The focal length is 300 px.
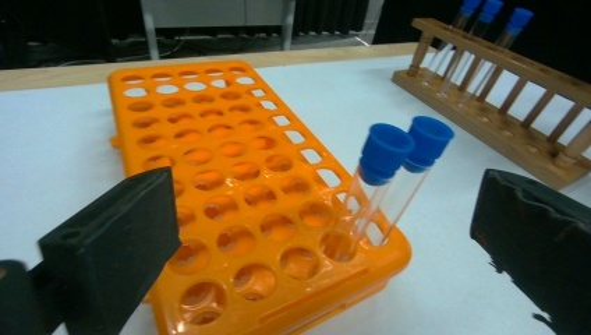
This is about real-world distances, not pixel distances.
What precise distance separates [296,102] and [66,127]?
8.82 inches

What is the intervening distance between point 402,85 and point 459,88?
7.4 centimetres

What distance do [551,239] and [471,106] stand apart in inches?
14.27

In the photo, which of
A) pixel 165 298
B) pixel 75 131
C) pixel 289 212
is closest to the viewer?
pixel 165 298

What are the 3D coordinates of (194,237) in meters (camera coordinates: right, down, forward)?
(-0.048, 0.033, 0.144)

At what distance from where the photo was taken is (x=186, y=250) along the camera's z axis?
0.141 m

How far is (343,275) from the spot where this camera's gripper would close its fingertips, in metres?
0.051

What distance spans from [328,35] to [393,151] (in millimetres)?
2633

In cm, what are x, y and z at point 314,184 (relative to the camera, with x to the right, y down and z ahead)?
(1.1, 1.0, 18.3)

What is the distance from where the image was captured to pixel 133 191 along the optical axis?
70mm

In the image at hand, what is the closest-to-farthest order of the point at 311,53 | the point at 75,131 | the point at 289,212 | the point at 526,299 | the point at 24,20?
the point at 289,212, the point at 526,299, the point at 75,131, the point at 311,53, the point at 24,20

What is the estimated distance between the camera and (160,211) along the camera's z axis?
0.250ft

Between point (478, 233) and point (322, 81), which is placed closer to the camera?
point (478, 233)

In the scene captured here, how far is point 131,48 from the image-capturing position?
1.823 m

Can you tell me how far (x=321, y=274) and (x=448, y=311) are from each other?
10.2 cm

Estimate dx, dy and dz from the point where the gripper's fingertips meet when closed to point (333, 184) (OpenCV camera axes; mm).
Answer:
(16, 4, 87)

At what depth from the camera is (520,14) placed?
0.965 ft

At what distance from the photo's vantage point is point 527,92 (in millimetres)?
469

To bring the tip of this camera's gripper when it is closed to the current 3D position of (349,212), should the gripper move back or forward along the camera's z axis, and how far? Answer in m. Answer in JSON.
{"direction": "forward", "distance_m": 0.021}

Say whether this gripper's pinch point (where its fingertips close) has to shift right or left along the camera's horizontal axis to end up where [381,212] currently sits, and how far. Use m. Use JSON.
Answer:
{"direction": "right", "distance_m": 0.031}

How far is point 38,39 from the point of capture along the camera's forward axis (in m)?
1.554

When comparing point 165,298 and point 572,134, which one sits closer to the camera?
point 165,298

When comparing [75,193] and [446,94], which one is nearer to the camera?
[75,193]

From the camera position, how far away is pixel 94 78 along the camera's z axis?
36.7cm

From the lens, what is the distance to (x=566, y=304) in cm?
6.2

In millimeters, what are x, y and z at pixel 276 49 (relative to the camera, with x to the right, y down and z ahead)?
(-133, -829, 2115)

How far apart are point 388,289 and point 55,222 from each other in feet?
0.713
